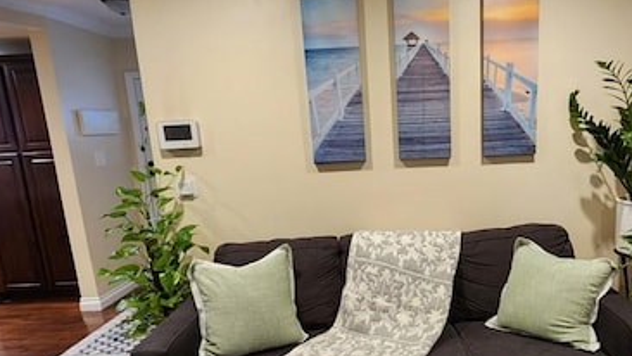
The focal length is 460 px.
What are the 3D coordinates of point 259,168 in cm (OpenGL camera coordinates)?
(-30, 4, -275)

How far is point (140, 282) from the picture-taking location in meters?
2.53

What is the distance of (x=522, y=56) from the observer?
243cm

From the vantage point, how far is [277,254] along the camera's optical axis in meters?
2.34

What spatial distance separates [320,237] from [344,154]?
484 mm

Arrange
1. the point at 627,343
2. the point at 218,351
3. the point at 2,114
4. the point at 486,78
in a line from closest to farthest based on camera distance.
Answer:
the point at 627,343 → the point at 218,351 → the point at 486,78 → the point at 2,114

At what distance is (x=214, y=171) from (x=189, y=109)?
1.20 feet

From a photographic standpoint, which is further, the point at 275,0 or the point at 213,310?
the point at 275,0

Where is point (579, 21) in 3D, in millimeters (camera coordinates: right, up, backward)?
(1420, 840, -2384)

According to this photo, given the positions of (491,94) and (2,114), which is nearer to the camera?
(491,94)

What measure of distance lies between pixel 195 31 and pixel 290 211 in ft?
3.60

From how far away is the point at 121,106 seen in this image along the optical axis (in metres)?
4.97

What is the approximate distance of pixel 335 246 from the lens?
97.4 inches

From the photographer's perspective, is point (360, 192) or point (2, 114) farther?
point (2, 114)

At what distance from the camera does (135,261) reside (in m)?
4.64

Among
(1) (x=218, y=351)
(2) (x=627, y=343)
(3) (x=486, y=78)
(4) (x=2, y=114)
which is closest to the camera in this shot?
(2) (x=627, y=343)

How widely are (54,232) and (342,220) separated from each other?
3.18 meters

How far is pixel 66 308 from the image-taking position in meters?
4.44

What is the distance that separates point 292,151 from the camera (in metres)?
2.71

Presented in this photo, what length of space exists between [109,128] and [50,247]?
122cm

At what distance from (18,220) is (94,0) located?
212 centimetres

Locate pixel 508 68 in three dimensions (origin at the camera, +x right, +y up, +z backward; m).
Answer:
(1.05, 0.59, -2.43)

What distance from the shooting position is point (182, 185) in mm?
2821
